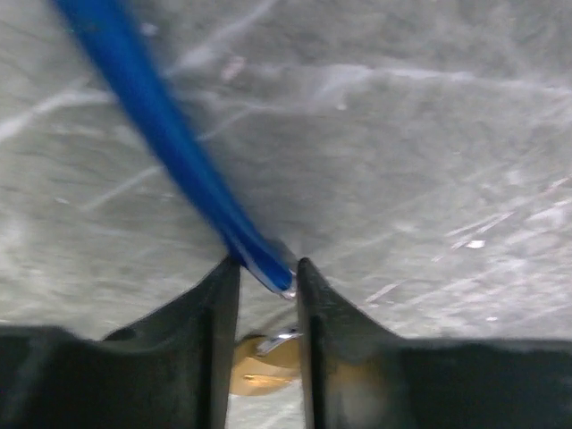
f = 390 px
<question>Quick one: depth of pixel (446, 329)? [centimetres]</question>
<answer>The depth is 25.9 cm.</answer>
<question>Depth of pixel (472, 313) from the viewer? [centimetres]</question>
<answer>24.8 cm.</answer>
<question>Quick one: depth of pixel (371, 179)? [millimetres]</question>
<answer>133 mm, roughly.</answer>
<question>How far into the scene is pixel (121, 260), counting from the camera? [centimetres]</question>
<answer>I'd say 13.6 cm.</answer>
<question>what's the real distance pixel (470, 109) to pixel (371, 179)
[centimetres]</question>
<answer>Best guess: 3.7 cm.</answer>
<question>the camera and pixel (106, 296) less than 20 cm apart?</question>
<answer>yes</answer>
